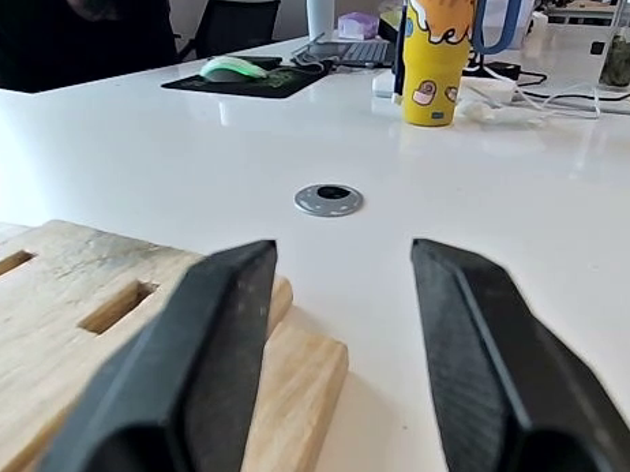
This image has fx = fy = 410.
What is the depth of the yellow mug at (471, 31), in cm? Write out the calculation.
Actual size ≈ 13.0 cm
Endpoints: (405, 25), (512, 36)
Size in the image = sqrt((512 - 405)^2 + (36 - 25)^2) = 108 px
Distance = focal length * actual size / size in the image = 410 * 13.0 / 108 = 49.4 cm
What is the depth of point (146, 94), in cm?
69.9
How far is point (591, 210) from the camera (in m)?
0.334
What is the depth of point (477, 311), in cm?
6.6
